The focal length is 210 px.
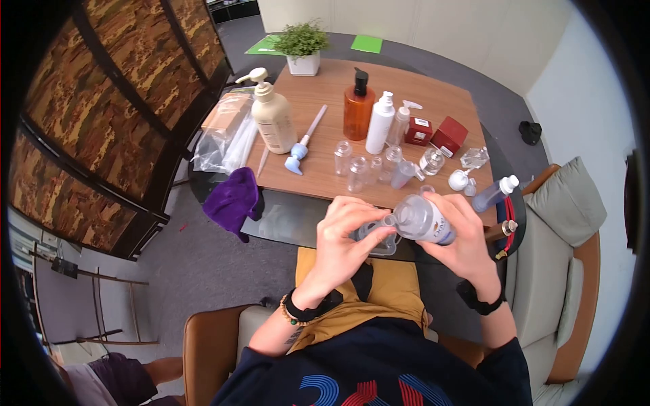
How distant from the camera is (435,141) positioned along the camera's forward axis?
0.502 m

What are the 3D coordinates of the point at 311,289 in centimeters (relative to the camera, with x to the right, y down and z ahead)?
(-1.9, 12.7, 28.6)

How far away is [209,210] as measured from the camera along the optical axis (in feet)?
1.588

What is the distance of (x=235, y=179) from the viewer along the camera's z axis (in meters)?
0.475

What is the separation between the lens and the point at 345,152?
1.353 feet

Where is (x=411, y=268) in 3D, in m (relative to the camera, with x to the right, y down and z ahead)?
(0.293, 0.224, 0.632)

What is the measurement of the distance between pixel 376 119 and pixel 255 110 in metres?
0.249

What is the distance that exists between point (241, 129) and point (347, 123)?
0.955 ft

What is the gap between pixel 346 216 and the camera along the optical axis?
0.901 ft

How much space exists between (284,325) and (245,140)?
1.513 ft

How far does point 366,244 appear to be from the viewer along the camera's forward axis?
0.280 m

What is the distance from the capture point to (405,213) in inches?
10.47

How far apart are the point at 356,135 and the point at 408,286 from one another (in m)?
0.481

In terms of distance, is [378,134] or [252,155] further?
[252,155]

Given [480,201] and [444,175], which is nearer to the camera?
[480,201]

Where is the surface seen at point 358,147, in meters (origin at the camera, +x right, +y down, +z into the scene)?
(0.089, -0.142, 0.520)

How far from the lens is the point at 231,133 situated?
1.705ft

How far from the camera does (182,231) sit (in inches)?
43.06

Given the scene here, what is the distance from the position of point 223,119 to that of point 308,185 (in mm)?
329

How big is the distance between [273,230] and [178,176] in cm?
94.2
